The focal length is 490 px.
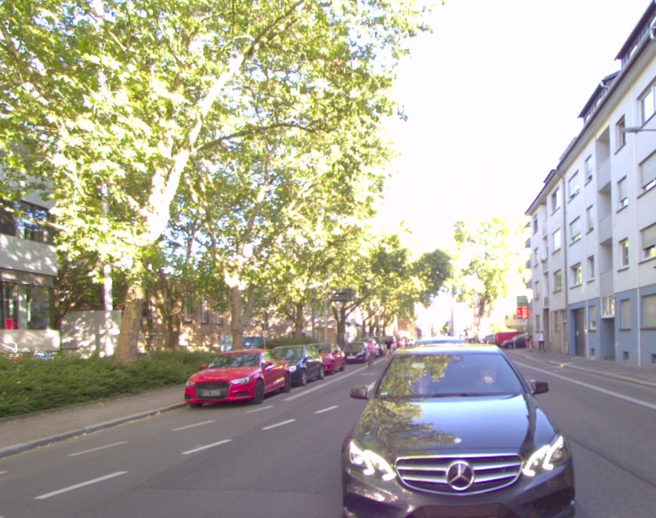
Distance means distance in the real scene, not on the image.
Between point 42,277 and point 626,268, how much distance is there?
101 ft

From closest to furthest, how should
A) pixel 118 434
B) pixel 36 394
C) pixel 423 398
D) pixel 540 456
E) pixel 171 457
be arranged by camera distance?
pixel 540 456 → pixel 423 398 → pixel 171 457 → pixel 118 434 → pixel 36 394

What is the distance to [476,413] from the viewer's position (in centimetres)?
420

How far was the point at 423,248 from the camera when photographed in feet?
171

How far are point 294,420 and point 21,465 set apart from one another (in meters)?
4.44

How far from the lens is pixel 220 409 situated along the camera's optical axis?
12997 mm

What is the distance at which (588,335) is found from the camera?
82.8 feet

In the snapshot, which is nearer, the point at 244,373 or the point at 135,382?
the point at 244,373

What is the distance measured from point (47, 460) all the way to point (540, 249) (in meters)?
37.4

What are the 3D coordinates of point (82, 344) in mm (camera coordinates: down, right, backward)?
(6813, -17653, -41063)

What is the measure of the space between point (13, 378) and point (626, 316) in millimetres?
21999

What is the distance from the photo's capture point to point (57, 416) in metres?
12.2

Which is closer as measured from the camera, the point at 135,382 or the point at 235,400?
the point at 235,400

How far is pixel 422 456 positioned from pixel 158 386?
47.3 ft

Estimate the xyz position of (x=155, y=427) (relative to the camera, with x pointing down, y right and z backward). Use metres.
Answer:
(3.65, -3.54, -11.05)

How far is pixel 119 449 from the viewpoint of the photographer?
8.78 m

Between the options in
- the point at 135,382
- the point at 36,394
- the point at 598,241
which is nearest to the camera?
the point at 36,394

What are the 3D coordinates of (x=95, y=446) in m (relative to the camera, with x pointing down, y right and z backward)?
(3.39, -3.97, -9.35)

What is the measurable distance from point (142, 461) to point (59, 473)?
100cm

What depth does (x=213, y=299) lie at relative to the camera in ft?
187

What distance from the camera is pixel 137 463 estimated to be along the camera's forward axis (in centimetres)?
756

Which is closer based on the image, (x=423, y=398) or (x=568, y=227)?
(x=423, y=398)

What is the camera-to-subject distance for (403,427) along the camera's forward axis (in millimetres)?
3949
